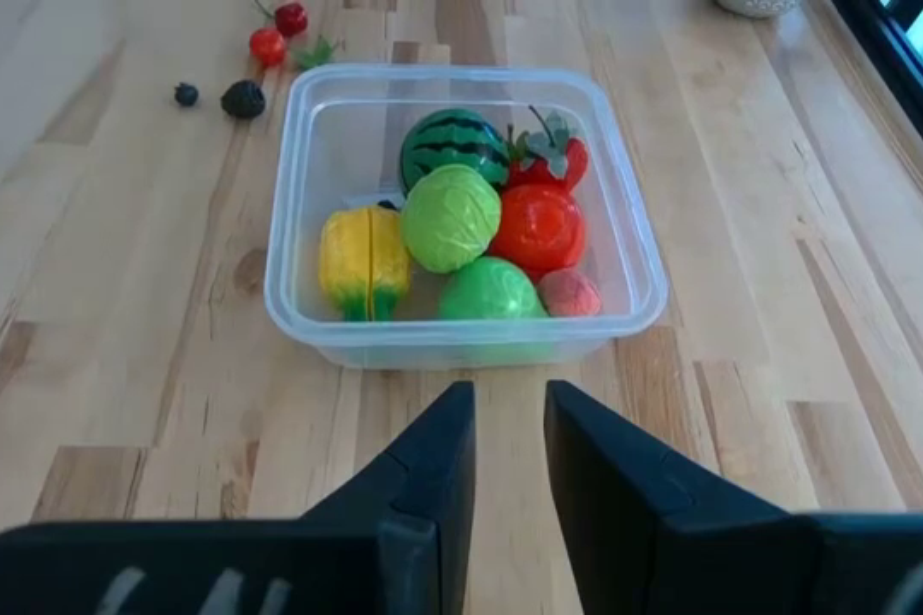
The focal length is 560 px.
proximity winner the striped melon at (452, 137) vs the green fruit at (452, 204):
the green fruit
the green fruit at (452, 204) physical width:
4.9 centimetres
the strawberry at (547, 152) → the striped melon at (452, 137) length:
5.3 centimetres
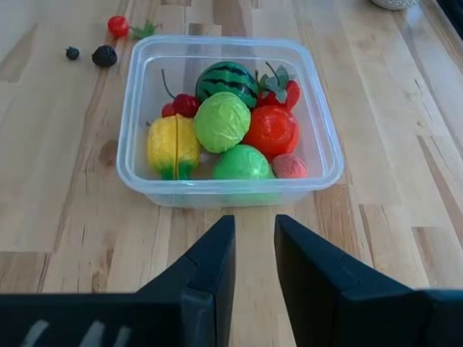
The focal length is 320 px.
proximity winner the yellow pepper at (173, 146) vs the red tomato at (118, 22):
the yellow pepper
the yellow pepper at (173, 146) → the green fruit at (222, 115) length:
5.0 centimetres
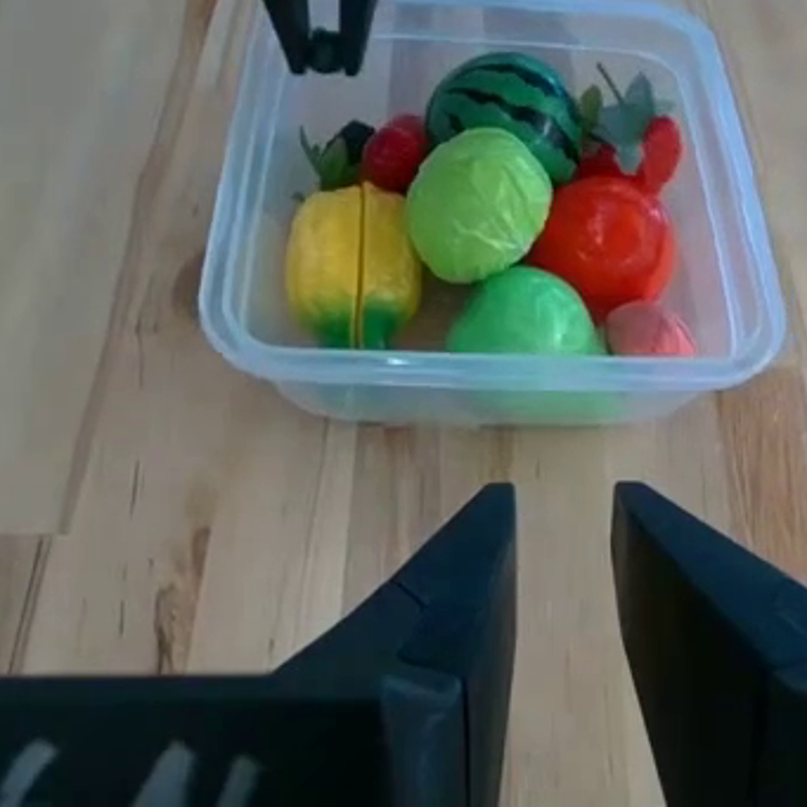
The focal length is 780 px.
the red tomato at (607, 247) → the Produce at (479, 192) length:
5.4 centimetres
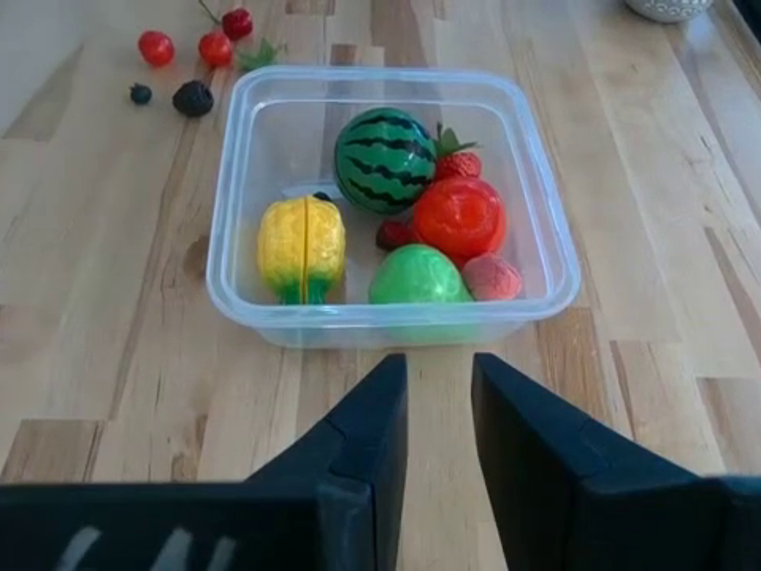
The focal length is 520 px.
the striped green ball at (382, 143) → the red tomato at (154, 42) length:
21.7 centimetres
